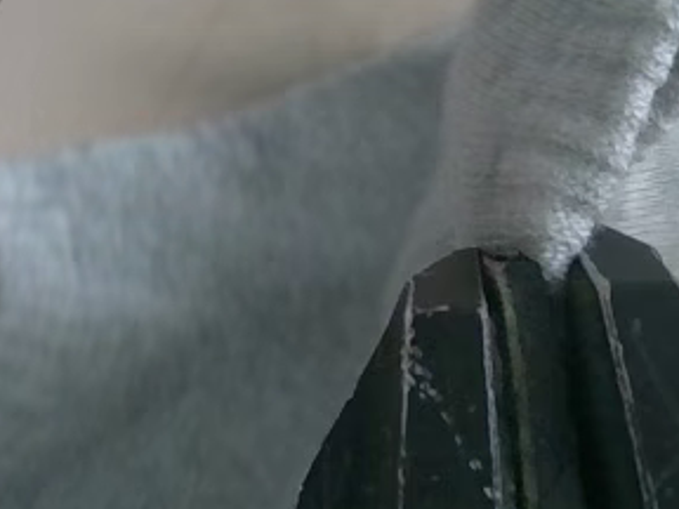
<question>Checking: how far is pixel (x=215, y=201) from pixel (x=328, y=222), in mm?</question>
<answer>I'd say 20 millimetres.</answer>
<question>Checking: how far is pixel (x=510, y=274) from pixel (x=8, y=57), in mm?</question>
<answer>I'd say 127 millimetres.</answer>
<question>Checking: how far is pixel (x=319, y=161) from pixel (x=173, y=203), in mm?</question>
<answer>I'd say 28 millimetres.</answer>
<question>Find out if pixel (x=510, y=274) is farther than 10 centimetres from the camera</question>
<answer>no</answer>
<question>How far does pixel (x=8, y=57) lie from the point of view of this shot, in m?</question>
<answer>Depth: 0.175 metres.</answer>
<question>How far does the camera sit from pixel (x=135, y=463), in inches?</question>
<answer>About 5.5 inches from the camera.</answer>
